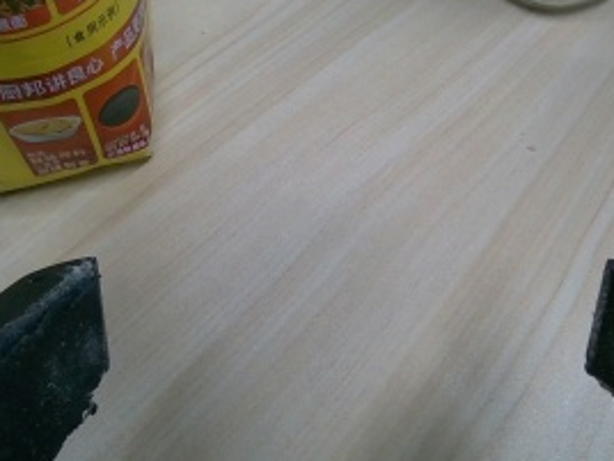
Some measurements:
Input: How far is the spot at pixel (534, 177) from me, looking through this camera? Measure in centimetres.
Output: 16.3 centimetres
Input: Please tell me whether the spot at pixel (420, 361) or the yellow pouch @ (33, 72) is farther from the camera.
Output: The spot at pixel (420, 361)
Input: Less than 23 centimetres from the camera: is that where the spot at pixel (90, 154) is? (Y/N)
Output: Y
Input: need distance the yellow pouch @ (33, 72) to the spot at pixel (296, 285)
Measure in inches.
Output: 3.1 inches
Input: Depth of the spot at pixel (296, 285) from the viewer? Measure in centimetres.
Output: 13.4 centimetres
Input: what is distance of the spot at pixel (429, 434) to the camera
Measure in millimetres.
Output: 115 millimetres
